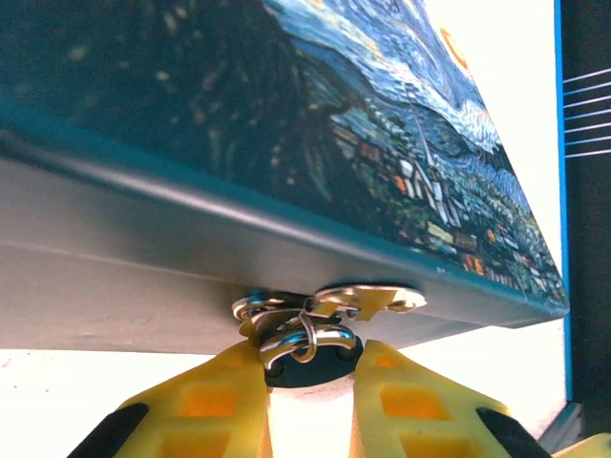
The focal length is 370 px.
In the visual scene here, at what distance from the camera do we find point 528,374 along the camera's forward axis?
1.340 ft

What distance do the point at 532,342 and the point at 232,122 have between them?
0.478m

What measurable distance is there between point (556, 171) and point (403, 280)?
1.744 ft

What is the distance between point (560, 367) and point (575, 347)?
0.258 ft

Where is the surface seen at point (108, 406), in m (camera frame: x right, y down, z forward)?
(-0.071, 0.064, 0.132)

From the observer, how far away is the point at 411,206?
0.069 metres

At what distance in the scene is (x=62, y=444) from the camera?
0.123 meters

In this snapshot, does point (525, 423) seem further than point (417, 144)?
Yes

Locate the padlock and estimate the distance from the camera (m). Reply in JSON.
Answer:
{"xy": [308, 355], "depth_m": 0.076}

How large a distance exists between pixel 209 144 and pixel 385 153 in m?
0.038

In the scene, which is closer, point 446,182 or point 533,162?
point 446,182

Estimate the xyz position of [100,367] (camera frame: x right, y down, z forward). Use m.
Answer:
(-0.073, 0.050, 0.131)

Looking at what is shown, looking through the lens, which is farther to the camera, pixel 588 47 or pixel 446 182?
pixel 588 47

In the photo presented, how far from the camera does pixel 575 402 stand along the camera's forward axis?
539mm

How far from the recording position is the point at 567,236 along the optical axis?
1.789ft

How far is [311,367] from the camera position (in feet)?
0.254

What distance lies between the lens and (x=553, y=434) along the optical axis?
462 mm

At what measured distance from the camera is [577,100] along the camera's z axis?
1.748ft
